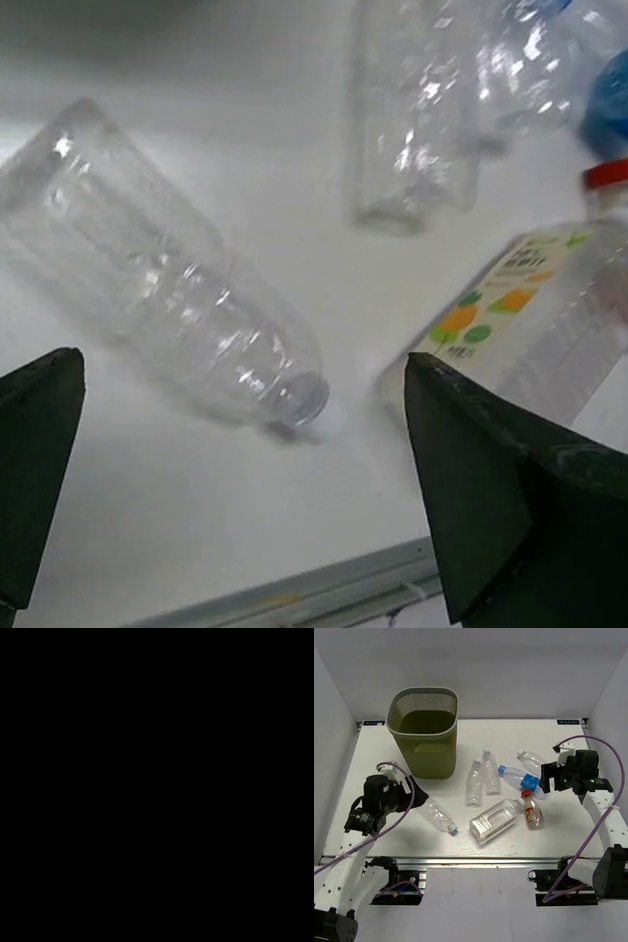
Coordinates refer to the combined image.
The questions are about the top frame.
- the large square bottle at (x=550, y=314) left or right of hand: right
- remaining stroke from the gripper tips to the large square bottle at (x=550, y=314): 13.1 cm
